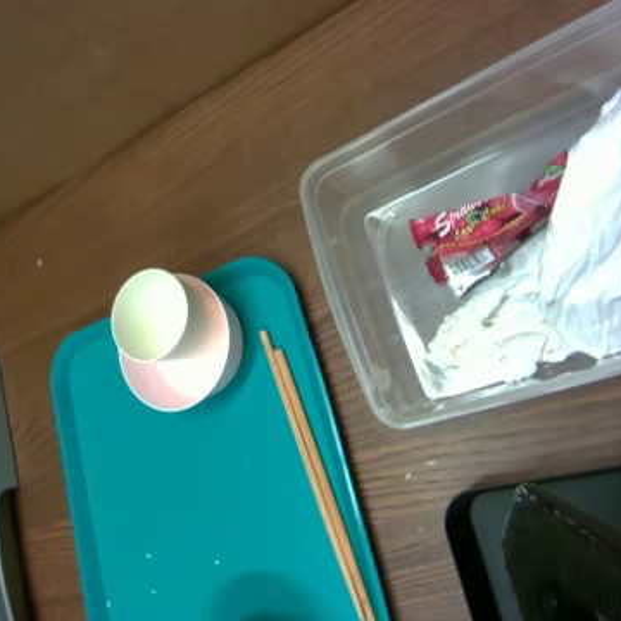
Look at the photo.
(1) If the camera pans right, does the red shiny snack wrapper leave the frame later or earlier than whatever is at the centre right now?
Solution: later
(2) Which half of the frame is the worse place to drop a tool that must not touch the red shiny snack wrapper, left or right?
Solution: right
